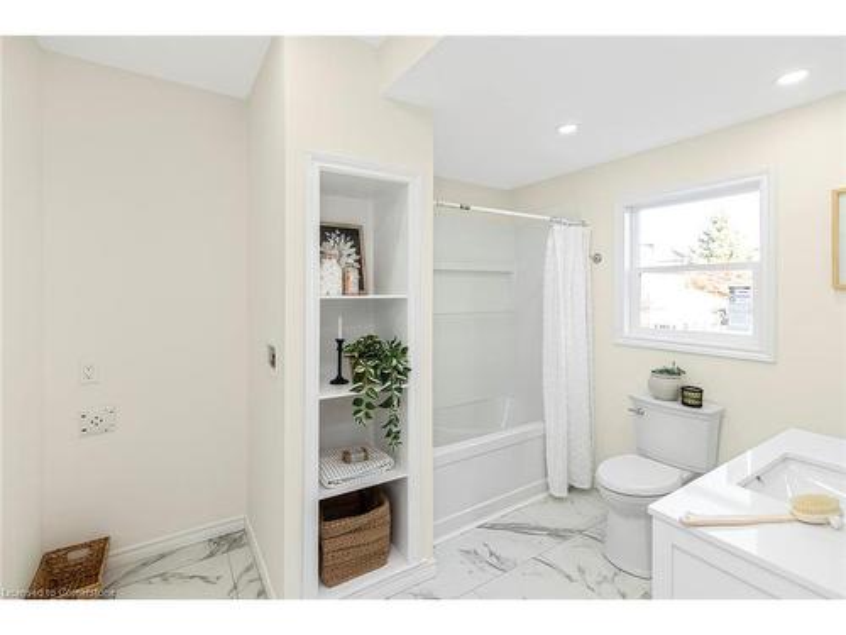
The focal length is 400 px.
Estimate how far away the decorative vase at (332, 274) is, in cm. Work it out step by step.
Edges: (330, 257), (331, 296)
Real size ~ 16.5 cm
Size in pixels = sqrt((331 - 330)**2 + (296 - 257)**2) = 39 px
Depth = focal length * real size / size in pixels = 400 * 16.5 / 39 = 169.2 cm
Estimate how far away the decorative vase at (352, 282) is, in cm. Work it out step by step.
Edges: (351, 266), (351, 295)
Real size ~ 12.8 cm
Size in pixels = 295 - 266 = 29 px
Depth = focal length * real size / size in pixels = 400 * 12.8 / 29 = 176.6 cm
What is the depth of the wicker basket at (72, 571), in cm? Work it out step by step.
Edges: (26, 598), (109, 537)
Real size ~ 43.5 cm
Size in pixels = sqrt((109 - 26)**2 + (598 - 537)**2) = 103 px
Depth = focal length * real size / size in pixels = 400 * 43.5 / 103 = 168.9 cm
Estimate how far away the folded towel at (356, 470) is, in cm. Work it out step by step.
Edges: (319, 481), (392, 458)
Real size ~ 33.8 cm
Size in pixels = sqrt((392 - 319)**2 + (481 - 458)**2) = 77 px
Depth = focal length * real size / size in pixels = 400 * 33.8 / 77 = 175.6 cm
